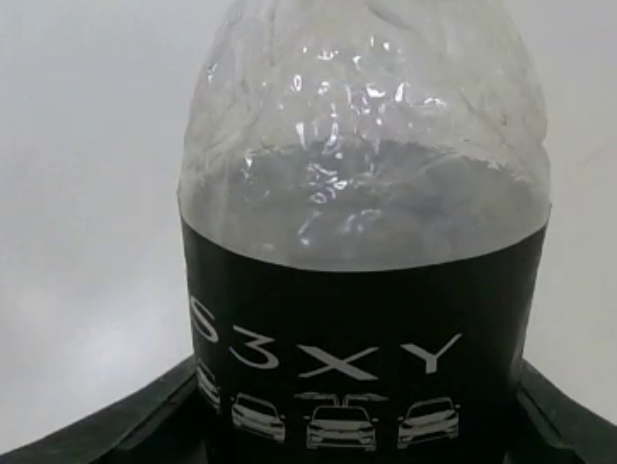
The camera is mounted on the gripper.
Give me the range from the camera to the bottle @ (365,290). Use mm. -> 83 millimeters
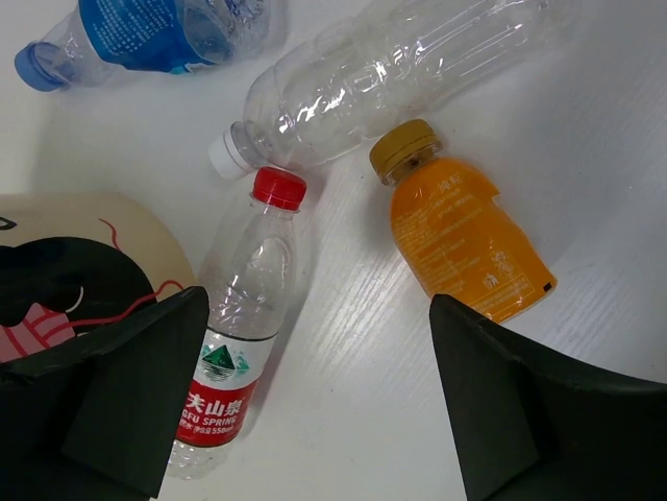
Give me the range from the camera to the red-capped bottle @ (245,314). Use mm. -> 255 millimeters
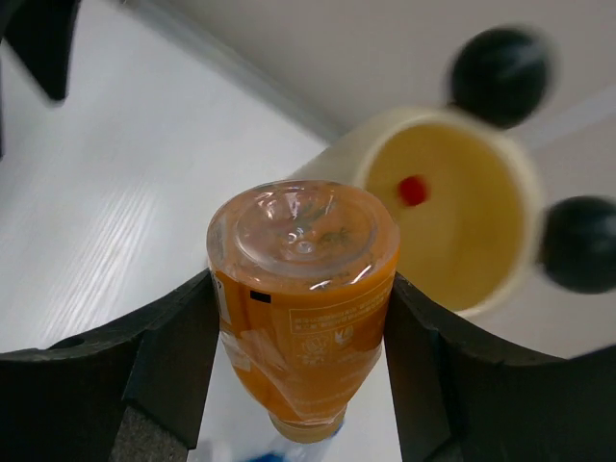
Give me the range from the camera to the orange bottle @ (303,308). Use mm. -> 105 millimeters
